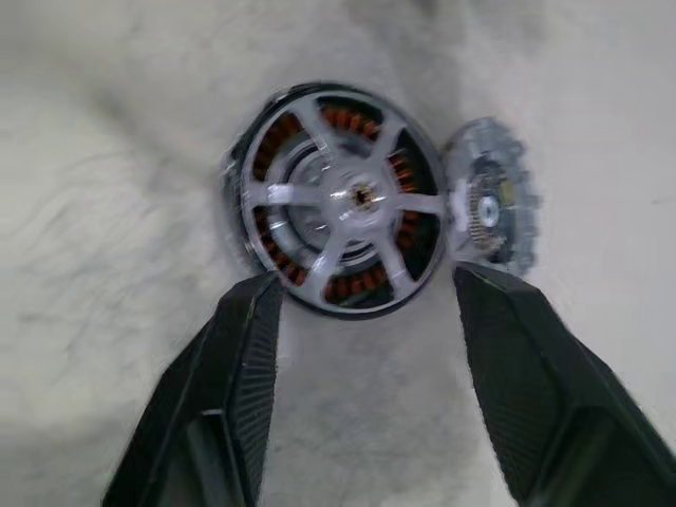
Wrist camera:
Prompt: Can you measure the spoked rotor seen at x=333, y=202 to point x=423, y=22 (inches)? Just the number.
Response: 4.8

Prompt: Find the distance between point x=554, y=487 and point x=247, y=465. In inches, please. Just the number.
Response: 1.9

Prompt: I'm checking: point x=218, y=37 further than 13 in from the camera?
Response: No.

Prompt: Guess how far point x=239, y=295 is from the lens. In inches, please. Just the number.
Response: 3.2

Prompt: Which object, point x=303, y=216 or point x=247, y=465, has more distance to the camera?
Response: point x=303, y=216

